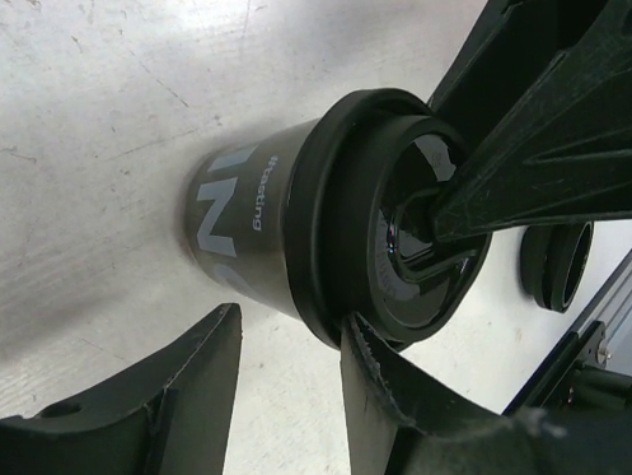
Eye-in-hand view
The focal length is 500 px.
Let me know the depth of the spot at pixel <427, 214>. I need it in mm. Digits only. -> 163
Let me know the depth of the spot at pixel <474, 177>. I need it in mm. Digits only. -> 154
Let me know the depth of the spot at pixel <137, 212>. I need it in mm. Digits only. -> 205
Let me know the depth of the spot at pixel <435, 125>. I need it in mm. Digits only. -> 153
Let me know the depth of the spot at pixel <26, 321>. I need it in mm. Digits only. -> 178
